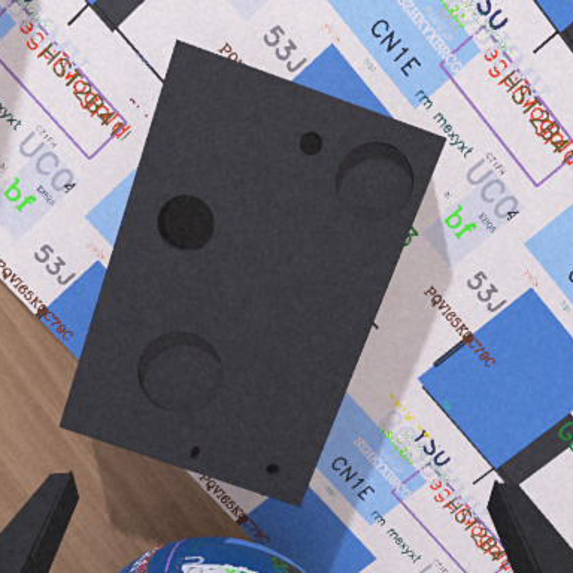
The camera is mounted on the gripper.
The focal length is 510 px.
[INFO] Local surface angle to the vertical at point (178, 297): 90°
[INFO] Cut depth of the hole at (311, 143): 0.3 inches
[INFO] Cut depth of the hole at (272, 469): 0.4 inches
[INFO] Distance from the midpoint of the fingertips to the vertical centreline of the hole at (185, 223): 3.1 inches
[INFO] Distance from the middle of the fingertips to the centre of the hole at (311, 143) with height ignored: 4.1 inches
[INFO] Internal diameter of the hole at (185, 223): 1.1 inches
